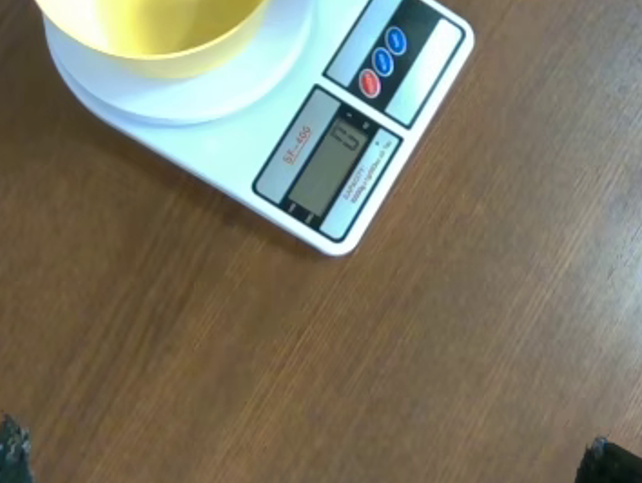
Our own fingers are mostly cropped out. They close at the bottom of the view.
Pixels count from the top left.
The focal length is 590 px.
move to the round white platform seen at <272, 59> in tool frame:
19 mm left, 32 mm up, 246 mm forward.
